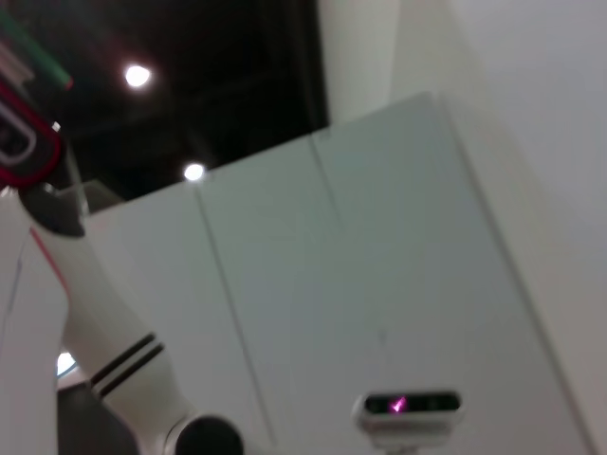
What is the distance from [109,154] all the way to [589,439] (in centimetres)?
533.6

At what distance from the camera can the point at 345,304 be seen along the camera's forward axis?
1.433 meters

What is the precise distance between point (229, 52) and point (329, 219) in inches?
161.22

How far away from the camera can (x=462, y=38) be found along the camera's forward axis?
111.7cm

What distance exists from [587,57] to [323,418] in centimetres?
99.7

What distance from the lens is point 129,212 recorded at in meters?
1.637

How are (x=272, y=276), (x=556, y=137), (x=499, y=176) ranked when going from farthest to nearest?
1. (x=272, y=276)
2. (x=499, y=176)
3. (x=556, y=137)

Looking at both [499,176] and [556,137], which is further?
[499,176]

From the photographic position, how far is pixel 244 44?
516.7cm

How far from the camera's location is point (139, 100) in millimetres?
5419

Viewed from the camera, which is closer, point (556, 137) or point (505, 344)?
point (556, 137)

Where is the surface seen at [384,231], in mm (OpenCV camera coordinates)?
(190, 6, 1456)

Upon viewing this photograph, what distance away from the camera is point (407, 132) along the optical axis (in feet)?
4.926

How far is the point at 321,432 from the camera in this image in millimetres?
1390

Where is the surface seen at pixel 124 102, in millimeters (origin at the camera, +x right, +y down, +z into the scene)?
(-1736, -1189, 5419)

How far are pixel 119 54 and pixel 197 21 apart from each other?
747 mm

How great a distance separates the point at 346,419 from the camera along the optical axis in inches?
54.39

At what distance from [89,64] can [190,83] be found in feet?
2.958

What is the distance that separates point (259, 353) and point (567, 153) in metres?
0.889

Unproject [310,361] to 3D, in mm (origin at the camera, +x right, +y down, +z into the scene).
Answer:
(2, 327, 1422)

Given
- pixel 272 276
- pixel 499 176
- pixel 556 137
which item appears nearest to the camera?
pixel 556 137

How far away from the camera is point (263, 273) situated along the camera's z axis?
59.05 inches

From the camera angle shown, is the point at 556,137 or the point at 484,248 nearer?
the point at 556,137
